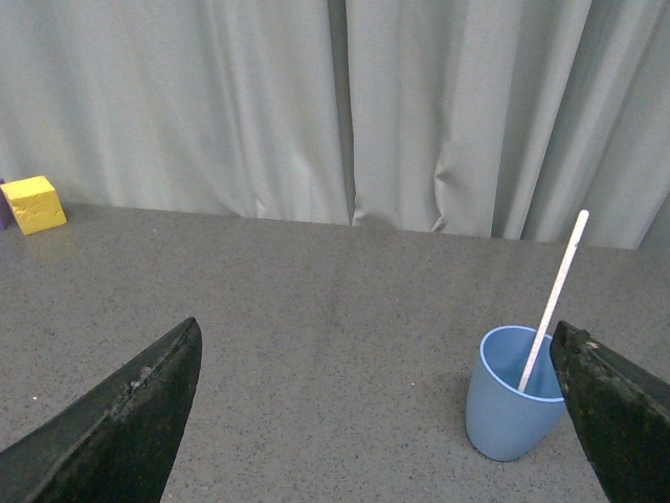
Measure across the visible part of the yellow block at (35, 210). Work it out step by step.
Physical size ≈ 8.1 cm
Edge pixels: (24, 179), (43, 230)
Apparent size = √((43 - 24)² + (230 - 179)²) = 54 px
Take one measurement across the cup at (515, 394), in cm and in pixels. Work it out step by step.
Physical size ≈ 11.3 cm
Edge pixels: (515, 326), (515, 459)
Apparent size = 459 - 326 = 133 px
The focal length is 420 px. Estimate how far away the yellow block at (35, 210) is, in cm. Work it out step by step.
Distance from the camera = focal length × physical size / apparent size = 420 × 8.1 / 54 = 63.0 cm
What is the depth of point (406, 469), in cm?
35.7
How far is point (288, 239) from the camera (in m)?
0.670
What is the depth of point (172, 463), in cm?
8.6
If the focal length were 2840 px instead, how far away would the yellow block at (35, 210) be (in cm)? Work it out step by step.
Distance from the camera = focal length × physical size / apparent size = 2840 × 8.1 / 54 = 426.0 cm
